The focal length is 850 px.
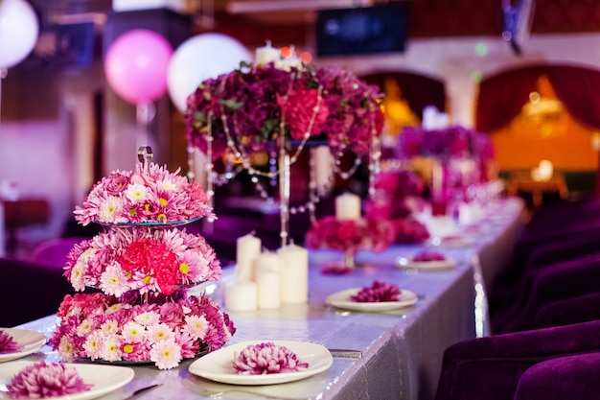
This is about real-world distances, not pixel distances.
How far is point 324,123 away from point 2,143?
10.7m

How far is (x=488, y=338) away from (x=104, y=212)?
1057 mm

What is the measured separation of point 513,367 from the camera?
2176mm

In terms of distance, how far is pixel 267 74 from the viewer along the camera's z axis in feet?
9.39

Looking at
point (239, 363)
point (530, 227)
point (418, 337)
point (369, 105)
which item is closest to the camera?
point (239, 363)

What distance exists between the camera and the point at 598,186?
1304 centimetres

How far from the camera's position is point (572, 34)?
11.8 meters

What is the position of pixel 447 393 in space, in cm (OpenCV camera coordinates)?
(40, 52, 229)

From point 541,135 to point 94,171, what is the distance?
9.19m

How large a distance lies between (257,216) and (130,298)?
18.4ft

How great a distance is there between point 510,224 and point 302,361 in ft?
19.3

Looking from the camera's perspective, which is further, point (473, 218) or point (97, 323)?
point (473, 218)

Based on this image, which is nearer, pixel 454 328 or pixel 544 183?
pixel 454 328

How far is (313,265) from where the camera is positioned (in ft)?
13.1

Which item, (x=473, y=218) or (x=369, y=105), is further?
(x=473, y=218)

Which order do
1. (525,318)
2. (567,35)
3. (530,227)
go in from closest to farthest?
(525,318) < (530,227) < (567,35)

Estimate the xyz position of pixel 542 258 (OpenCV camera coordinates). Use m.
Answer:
(1.34, 0.32, 4.66)

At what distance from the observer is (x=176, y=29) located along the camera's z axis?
8.41m

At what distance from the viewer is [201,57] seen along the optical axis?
5340 millimetres

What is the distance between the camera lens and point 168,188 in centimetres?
187

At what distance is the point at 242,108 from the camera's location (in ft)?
9.41

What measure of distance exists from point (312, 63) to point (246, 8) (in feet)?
29.7

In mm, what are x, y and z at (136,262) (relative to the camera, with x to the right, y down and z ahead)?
(-346, 132, 1794)
